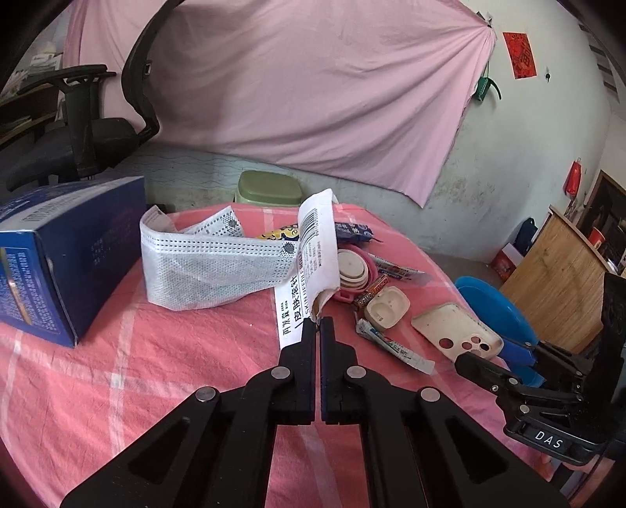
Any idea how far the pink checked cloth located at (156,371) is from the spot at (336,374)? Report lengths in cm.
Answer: 9.6 centimeters
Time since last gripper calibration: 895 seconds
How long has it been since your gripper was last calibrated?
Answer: 895 seconds
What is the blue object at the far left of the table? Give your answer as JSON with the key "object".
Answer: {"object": "box"}
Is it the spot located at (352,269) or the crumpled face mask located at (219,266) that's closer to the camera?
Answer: the crumpled face mask
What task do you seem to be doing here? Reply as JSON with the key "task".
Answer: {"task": "picking up or handling a white printed paper label among small items on a table"}
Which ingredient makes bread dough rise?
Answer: Yeast
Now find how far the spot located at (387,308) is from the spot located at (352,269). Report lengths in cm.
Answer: 4.4 centimeters
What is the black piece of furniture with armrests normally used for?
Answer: Sitting on
